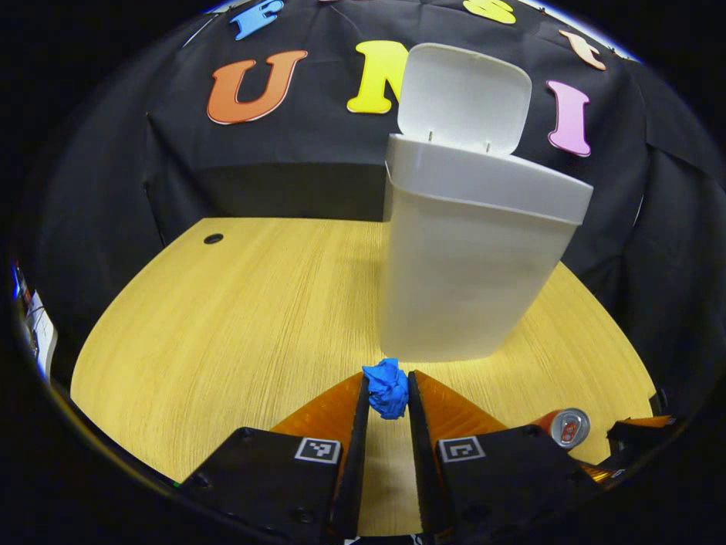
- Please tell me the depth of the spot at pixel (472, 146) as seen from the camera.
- 0.261 m
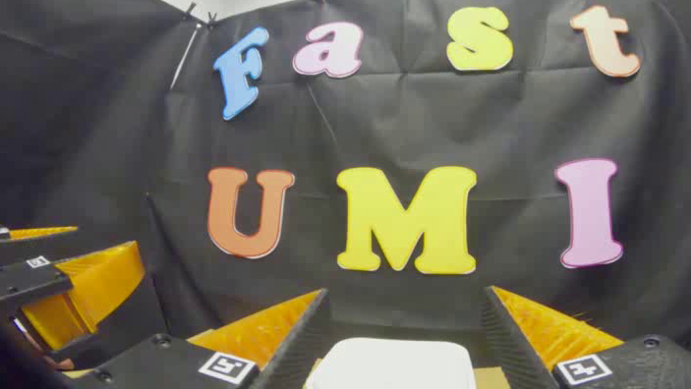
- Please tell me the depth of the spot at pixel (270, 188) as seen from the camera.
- 0.885 m
